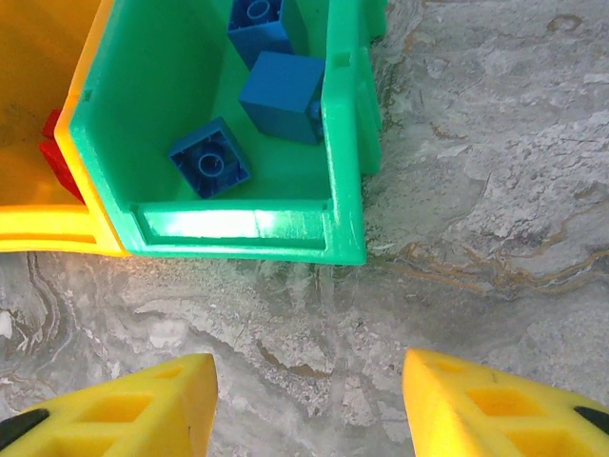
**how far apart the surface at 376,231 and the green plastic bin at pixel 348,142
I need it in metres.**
Somewhere around 0.069 m.

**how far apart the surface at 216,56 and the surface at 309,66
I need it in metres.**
Somewhere around 0.091 m.

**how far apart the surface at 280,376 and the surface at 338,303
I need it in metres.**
Somewhere around 0.044 m.

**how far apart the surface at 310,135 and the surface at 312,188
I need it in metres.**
Somewhere around 0.027 m.

